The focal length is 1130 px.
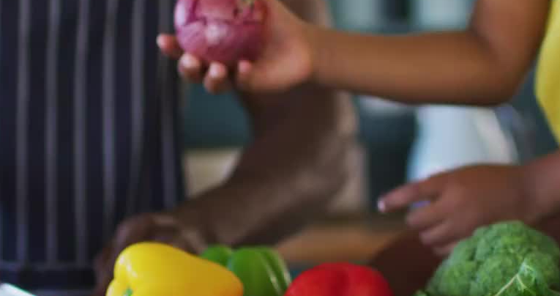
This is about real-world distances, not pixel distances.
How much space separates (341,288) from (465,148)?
200 cm

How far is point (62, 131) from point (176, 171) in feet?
0.58

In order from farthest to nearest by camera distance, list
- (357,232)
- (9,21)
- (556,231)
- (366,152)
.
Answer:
(366,152) > (357,232) > (9,21) > (556,231)

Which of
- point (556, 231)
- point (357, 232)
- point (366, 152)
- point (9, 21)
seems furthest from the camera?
point (366, 152)

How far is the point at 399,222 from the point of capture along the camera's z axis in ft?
8.84

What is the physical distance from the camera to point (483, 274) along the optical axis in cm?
79

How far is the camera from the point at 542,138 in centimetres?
317

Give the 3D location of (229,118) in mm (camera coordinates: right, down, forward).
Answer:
(-139, -81, 3098)

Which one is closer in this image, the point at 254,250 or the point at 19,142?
the point at 254,250

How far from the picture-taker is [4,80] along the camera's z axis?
1.42 m

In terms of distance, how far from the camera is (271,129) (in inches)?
60.7

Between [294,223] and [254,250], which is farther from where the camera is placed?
[294,223]

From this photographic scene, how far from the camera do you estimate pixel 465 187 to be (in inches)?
38.0

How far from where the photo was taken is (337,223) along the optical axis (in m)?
2.76

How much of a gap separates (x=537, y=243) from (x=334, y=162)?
76 cm

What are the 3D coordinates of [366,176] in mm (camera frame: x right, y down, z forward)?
(238, 78, 3128)

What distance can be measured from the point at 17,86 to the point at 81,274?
26cm

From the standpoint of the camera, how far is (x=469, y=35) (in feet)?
3.69

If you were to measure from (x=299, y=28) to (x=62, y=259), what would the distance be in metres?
0.55

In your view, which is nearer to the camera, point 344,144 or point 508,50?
point 508,50

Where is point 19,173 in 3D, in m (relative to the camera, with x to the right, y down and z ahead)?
(-0.34, 0.03, 1.44)

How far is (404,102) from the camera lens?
1.10 meters

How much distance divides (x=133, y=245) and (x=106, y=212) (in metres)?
0.43
